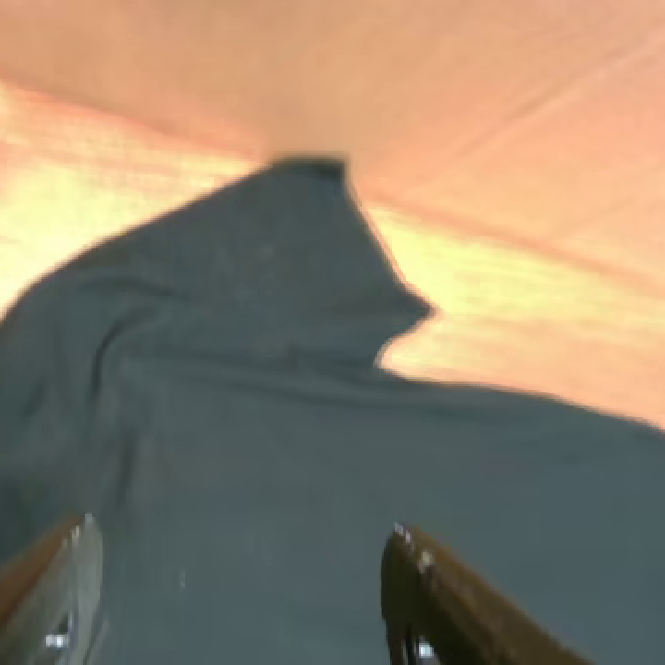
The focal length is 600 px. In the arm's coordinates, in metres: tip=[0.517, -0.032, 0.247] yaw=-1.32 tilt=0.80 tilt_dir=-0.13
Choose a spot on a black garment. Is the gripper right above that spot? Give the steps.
Black garment: pixel (172, 403)
Going straight down, the gripper lands at: (74, 512)
Gap right in the image ≈ 0.052 m
Gap up in the image ≈ 0.063 m
Image right, in the arm's axes = (cos(yaw), sin(yaw)) = (cos(-1.32), sin(-1.32)) = (0.248, -0.969)
Image up, in the arm's axes = (-sin(yaw), cos(yaw)) = (0.969, 0.248)
Move = gap right × image right + gap up × image up = 0.052 × (0.248, -0.969) + 0.063 × (0.969, 0.248) = (0.074, -0.035) m
New position = tip + move = (0.517, -0.032) + (0.074, -0.035) = (0.591, -0.067) m
Distance to move = √(0.074² + (-0.035)²) = 0.082 m
Lined up (within 0.02 m)? 0.082 ≥ 0.02, so no
